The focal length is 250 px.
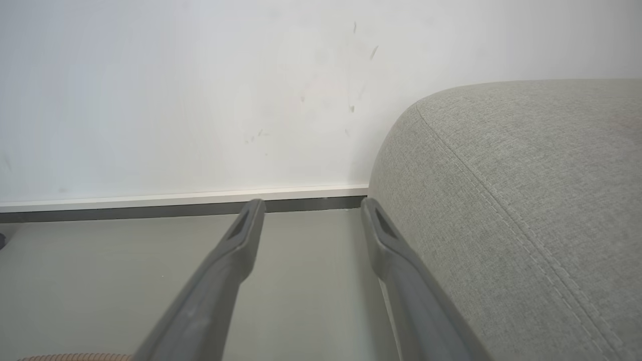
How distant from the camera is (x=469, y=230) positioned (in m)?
0.170

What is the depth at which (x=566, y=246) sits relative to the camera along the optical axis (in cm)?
12.2

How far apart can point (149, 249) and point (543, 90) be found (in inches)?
28.59

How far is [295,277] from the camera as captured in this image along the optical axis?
0.483 m

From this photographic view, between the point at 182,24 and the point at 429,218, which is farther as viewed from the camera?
the point at 182,24

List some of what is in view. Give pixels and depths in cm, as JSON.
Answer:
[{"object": "seat", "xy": [526, 201], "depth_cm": 14.8}, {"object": "baseboard", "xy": [176, 198], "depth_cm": 56.9}]

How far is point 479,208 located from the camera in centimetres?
16.9

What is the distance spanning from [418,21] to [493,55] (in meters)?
0.145

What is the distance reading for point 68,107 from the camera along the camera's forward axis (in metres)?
0.435

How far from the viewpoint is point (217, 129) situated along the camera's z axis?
0.472 metres

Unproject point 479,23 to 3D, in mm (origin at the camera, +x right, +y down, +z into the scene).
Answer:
(245, -273, 363)

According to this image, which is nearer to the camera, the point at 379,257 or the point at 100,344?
the point at 379,257

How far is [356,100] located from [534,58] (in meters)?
0.309

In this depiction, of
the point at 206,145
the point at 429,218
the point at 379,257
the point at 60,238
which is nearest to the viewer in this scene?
the point at 379,257

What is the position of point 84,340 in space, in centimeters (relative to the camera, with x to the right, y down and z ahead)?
(-42.0, 25.0, 40.3)

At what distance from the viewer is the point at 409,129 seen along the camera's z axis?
279 millimetres

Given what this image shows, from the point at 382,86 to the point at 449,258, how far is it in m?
0.345

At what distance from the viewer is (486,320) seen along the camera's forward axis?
0.143 metres
